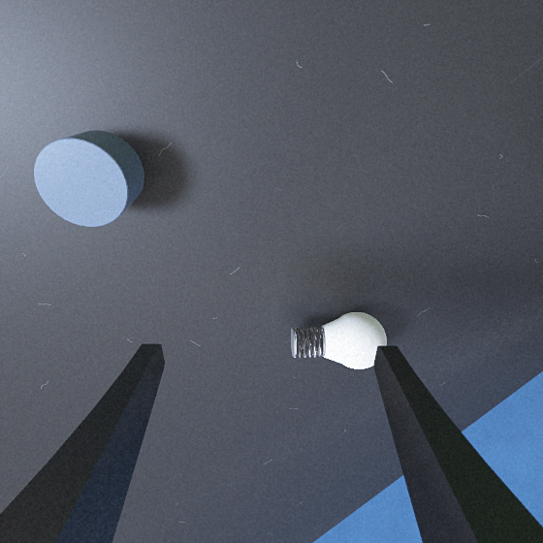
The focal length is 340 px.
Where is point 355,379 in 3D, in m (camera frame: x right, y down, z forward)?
(0.056, 0.072, 0.227)

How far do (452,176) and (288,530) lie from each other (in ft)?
1.09

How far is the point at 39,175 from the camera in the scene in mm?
127

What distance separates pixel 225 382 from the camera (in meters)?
0.22

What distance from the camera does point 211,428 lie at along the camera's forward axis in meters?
0.24

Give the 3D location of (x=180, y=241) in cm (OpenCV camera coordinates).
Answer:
(-4.5, -1.5, 17.1)

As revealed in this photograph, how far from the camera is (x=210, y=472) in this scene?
0.870 ft

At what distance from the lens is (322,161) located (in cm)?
15.6

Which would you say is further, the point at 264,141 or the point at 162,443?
the point at 162,443

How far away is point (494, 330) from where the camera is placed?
21.4 cm

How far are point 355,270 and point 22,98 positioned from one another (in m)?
0.17

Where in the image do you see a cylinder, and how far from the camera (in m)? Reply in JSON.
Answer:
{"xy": [89, 177], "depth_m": 0.129}

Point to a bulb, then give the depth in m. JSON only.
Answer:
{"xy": [341, 340], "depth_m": 0.177}

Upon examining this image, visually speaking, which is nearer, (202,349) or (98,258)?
(98,258)

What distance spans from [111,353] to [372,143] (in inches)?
7.21

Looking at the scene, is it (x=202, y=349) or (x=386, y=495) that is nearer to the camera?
(x=202, y=349)

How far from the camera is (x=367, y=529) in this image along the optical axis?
48.1 centimetres

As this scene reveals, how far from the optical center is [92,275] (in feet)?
0.58

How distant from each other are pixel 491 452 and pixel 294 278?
417 millimetres
